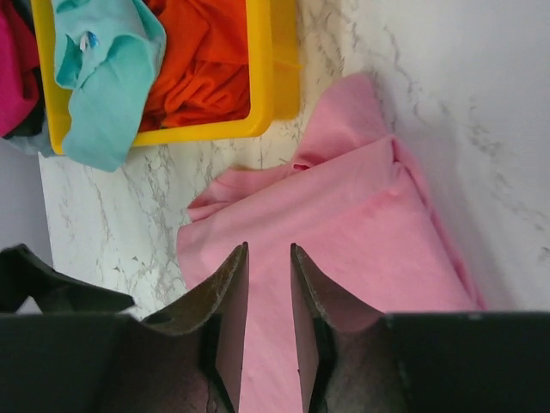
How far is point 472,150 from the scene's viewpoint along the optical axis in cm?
19.7

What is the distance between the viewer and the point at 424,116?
21.1cm

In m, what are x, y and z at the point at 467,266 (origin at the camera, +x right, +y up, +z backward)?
(0.121, -0.037, -0.208)

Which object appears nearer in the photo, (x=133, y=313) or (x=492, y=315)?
(x=492, y=315)

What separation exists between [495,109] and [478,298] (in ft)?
0.360

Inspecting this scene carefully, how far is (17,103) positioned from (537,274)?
0.557 metres

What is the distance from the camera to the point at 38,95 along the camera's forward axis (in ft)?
1.436

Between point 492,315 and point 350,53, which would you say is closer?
point 492,315

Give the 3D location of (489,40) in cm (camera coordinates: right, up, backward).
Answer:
(12.0, 9.3, -18.4)

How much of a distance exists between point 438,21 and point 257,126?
0.125 metres

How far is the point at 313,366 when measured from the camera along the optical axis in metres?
0.075

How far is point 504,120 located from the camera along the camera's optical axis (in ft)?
0.608

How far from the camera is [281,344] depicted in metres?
0.260

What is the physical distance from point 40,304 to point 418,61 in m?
0.377

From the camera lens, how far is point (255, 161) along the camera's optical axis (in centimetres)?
30.4

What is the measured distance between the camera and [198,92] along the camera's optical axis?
0.262 m

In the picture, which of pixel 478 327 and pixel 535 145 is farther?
pixel 535 145

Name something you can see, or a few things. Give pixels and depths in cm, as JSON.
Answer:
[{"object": "orange t-shirt", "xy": [198, 68], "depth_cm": 25.6}]
